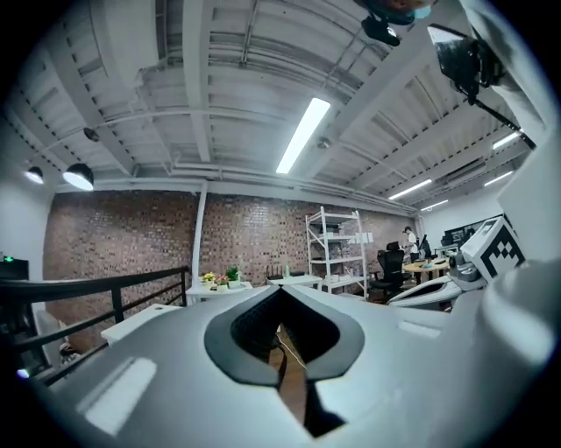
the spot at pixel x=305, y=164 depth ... 256 centimeters
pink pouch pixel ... No pink pouch in view
